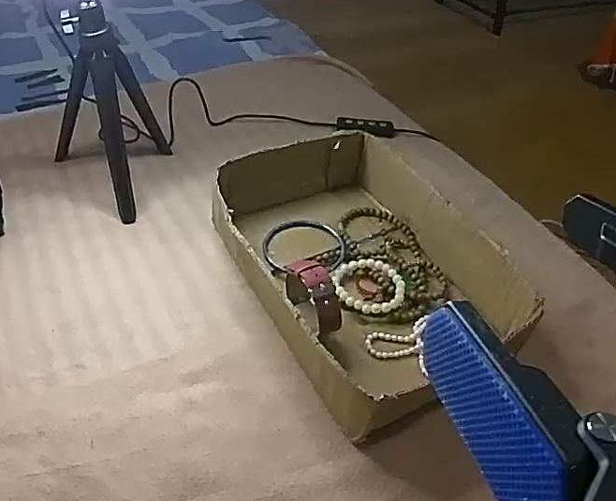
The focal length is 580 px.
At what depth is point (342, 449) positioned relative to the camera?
380 mm

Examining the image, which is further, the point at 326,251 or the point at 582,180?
the point at 582,180

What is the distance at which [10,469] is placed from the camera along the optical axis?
325 millimetres

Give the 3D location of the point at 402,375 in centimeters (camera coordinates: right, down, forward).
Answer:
(7.2, 9.3, 42.2)

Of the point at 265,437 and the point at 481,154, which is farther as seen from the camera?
the point at 481,154

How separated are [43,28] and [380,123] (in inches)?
24.60

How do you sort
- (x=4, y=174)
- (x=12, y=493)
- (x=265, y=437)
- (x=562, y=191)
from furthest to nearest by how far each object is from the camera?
(x=562, y=191), (x=4, y=174), (x=265, y=437), (x=12, y=493)

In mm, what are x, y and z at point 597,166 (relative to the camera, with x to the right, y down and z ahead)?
(728, -168, 1296)

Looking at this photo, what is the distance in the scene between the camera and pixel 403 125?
2.338 feet

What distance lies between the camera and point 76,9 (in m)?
0.44

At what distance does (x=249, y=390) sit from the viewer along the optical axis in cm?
40.6

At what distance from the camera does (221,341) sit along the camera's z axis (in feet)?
1.42

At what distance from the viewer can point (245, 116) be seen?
2.232ft

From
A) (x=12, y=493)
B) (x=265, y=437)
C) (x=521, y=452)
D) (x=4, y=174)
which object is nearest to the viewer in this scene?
(x=521, y=452)

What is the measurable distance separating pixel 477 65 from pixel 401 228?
132.0 cm

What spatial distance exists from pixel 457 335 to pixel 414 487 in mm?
290

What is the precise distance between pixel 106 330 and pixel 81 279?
0.199ft

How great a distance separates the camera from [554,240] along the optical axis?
57.4cm

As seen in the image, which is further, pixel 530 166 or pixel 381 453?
pixel 530 166

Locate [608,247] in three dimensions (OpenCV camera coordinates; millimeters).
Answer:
(100, 4, 173)

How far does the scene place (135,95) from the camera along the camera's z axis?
1.758 ft

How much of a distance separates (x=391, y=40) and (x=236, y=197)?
55.28 inches

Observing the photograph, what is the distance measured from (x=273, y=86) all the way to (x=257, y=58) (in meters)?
0.11
